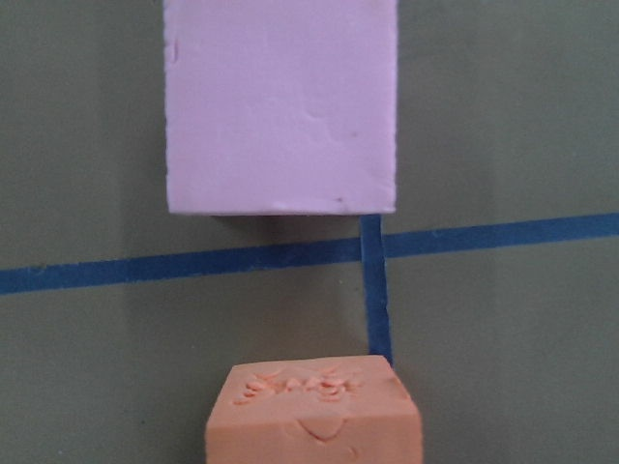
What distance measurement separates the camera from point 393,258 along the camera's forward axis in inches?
7.25

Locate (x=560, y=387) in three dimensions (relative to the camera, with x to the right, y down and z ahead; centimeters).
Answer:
(10.6, 6.5, 19.0)

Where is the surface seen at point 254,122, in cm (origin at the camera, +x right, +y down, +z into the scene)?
(-1.5, -3.0, 12.2)

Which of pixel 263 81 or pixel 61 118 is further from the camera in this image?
pixel 61 118

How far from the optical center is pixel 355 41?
122mm

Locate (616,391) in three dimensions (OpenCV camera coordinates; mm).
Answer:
(131, 67, 191)

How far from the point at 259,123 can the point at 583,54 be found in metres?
0.15

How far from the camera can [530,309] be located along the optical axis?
0.19 meters

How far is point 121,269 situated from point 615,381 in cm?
21.2

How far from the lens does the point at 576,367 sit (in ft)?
0.62

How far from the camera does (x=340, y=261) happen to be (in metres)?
0.18

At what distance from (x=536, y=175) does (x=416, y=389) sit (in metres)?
0.10

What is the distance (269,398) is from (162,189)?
0.09 m

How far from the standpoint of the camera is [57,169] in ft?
0.58

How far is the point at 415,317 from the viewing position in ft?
0.61

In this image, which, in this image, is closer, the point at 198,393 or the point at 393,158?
the point at 393,158

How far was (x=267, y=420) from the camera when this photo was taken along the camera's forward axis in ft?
0.41

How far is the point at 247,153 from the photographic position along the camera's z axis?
4.81 inches

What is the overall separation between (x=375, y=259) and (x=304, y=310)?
36 millimetres

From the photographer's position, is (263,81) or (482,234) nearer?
(263,81)

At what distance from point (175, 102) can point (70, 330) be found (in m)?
0.11
